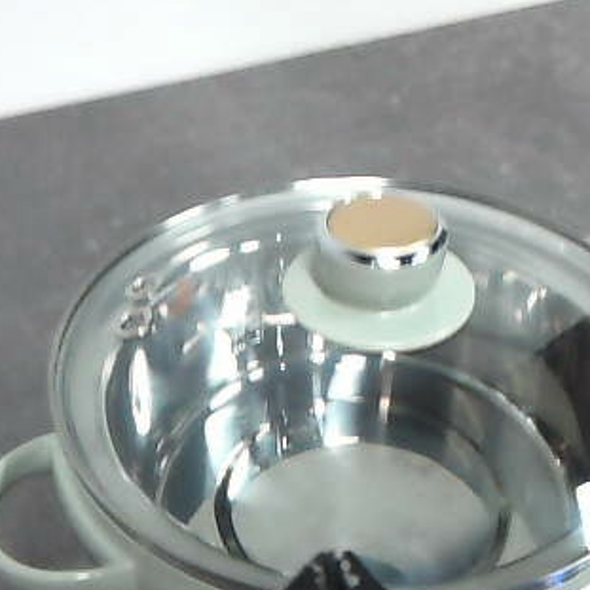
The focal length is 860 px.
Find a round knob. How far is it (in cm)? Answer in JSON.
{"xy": [378, 262], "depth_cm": 28.3}
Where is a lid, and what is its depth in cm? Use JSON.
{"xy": [465, 454], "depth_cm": 42.1}
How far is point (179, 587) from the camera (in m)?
0.274
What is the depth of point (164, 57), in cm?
79.3
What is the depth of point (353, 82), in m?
0.799
